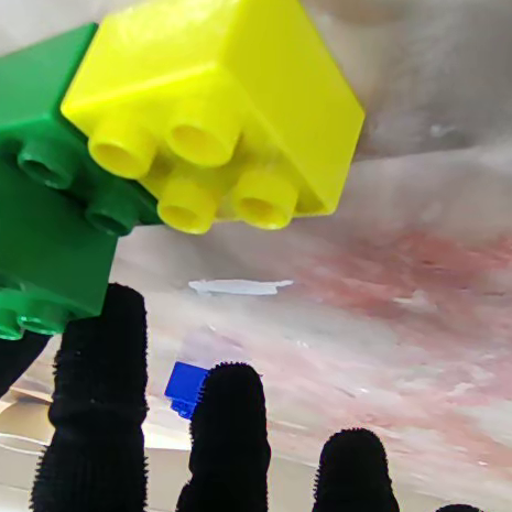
width of the yellow brick seen at (208, 102) in scene (centimeters): 3.6
the yellow brick seen at (208, 102) distance from viewpoint (centimeters): 7.7
